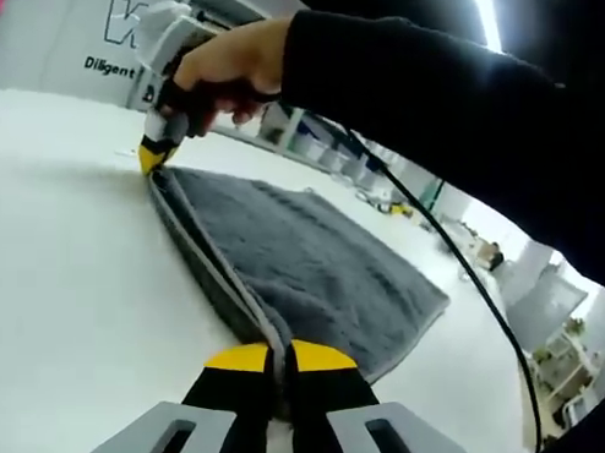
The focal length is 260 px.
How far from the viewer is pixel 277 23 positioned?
0.482ft

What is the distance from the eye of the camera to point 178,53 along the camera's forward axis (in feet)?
0.609

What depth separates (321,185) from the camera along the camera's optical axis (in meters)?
0.905

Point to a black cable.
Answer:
(456, 252)

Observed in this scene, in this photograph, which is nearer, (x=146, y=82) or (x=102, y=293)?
(x=102, y=293)

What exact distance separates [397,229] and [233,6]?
88.27 inches

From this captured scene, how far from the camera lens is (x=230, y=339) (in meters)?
0.130

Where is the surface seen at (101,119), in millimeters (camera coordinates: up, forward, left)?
(247, 418, 448)

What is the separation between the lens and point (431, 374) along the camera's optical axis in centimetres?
17.9

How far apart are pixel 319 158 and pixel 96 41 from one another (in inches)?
117.21

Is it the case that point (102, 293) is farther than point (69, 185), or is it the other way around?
point (69, 185)

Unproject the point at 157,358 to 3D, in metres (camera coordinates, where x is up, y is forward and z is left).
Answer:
(-0.061, 0.094, 0.065)

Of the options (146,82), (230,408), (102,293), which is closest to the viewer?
(230,408)

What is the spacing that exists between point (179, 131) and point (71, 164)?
0.445 feet

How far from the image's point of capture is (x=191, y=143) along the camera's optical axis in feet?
1.855

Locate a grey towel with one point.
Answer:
[309,266]

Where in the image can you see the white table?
[15, 266]

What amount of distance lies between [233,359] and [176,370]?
0.035 meters

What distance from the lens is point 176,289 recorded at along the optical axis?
0.467 feet

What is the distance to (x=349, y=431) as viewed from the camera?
5.0 centimetres
